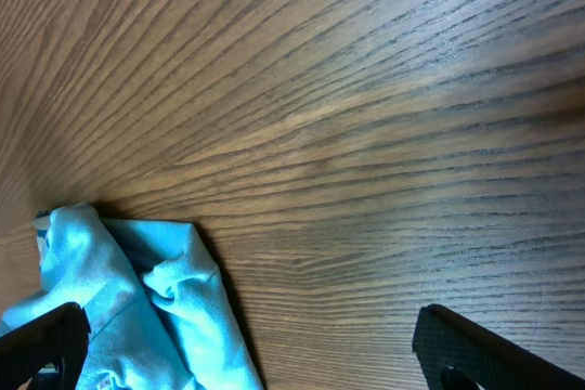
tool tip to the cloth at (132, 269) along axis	120 millimeters.
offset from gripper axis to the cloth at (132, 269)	Left by 80 millimeters / down by 72 millimeters.
